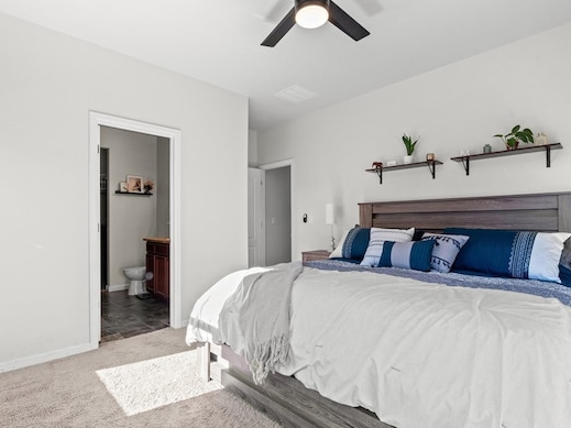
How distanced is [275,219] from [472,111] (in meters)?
3.67

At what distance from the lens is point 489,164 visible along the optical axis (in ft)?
10.7

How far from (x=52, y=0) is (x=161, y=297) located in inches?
135

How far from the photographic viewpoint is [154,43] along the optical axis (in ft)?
10.1

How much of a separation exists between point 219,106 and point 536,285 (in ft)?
11.6

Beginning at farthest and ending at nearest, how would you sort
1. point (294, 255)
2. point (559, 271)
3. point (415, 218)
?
1. point (294, 255)
2. point (415, 218)
3. point (559, 271)

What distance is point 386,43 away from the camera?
3.08 metres

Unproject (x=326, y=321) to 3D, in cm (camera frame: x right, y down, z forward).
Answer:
(21, 54, 168)

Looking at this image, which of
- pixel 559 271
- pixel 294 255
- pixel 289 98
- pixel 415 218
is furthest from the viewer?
pixel 294 255

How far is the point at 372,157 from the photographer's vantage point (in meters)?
4.21

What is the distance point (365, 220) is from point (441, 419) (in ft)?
9.82

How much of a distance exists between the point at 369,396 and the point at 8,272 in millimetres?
2766

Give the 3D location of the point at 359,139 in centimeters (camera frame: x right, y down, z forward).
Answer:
(95, -96, 436)

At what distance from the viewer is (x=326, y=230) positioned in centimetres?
471

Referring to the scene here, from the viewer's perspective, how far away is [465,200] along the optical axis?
3308 mm

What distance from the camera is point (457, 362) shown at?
1.24m

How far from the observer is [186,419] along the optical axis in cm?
186

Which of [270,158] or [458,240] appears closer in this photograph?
[458,240]

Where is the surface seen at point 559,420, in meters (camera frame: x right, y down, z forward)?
(0.85, 0.64, 1.02)

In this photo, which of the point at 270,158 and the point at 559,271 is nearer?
the point at 559,271

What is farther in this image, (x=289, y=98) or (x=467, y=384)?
(x=289, y=98)

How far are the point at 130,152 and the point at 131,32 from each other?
10.0 feet

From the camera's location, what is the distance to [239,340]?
199 cm
